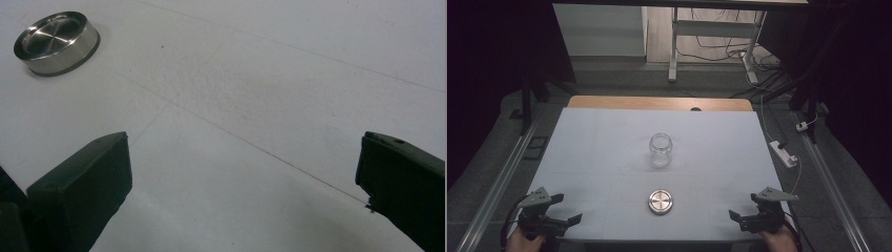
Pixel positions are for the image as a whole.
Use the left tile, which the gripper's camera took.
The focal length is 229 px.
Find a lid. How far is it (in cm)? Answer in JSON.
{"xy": [57, 42], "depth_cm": 20.9}
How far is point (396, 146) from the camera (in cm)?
7.3
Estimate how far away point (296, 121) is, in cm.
15.3
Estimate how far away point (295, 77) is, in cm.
17.2
